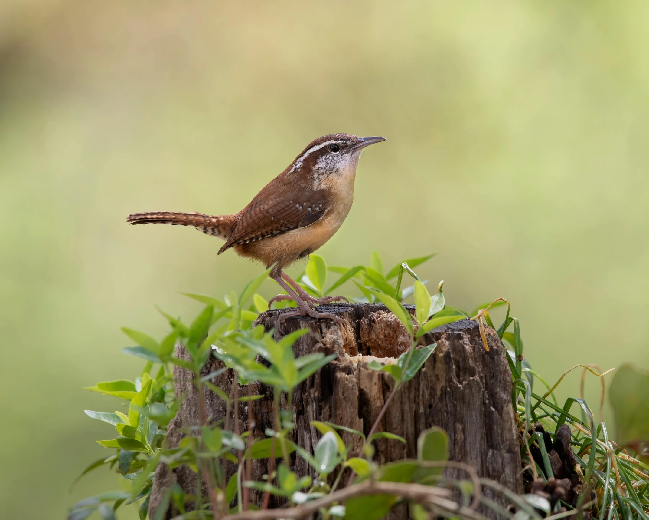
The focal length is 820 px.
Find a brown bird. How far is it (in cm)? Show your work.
Pixel: (289, 214)
Endpoints: (219, 253), (384, 140)
Size in the image = √((384 − 219)² + (253 − 140)²) = 200 px
Physical size ≈ 9.2 cm
Distance from the camera = focal length × physical size / size in the image = 820 × 9.2 / 200 = 37.7 cm
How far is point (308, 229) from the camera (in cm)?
36.8
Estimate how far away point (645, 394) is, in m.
0.254
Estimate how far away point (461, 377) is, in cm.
27.1
